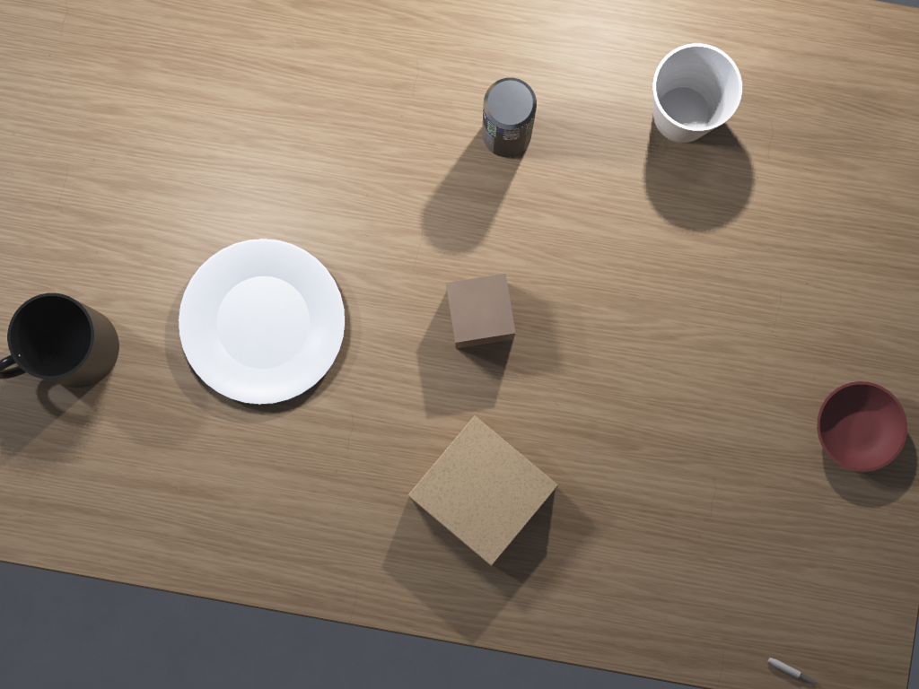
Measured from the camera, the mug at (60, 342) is 1.7 metres away.
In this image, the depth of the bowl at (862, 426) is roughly 1.7 metres.
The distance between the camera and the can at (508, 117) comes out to 1.6 metres.
